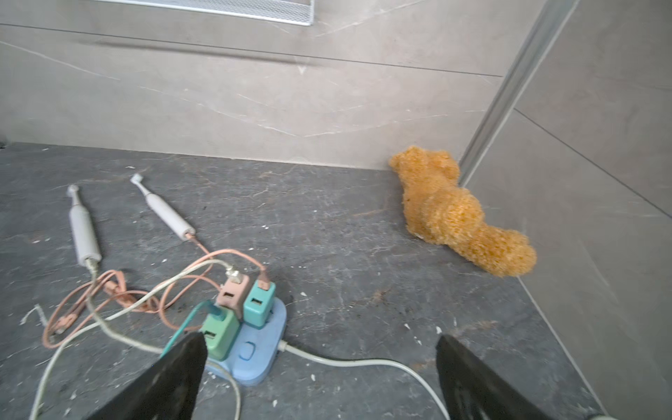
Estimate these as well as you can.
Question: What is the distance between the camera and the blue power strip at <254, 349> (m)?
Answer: Its depth is about 0.281 m.

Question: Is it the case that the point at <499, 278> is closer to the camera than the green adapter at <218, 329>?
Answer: Nope.

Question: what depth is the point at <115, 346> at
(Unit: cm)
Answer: Approximately 29.6 cm.

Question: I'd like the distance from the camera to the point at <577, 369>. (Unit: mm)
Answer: Roughly 333 mm from the viewpoint.

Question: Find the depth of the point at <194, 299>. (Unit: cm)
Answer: Looks like 34.7 cm.

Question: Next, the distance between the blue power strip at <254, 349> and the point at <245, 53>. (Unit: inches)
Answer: Roughly 19.5 in in a straight line.

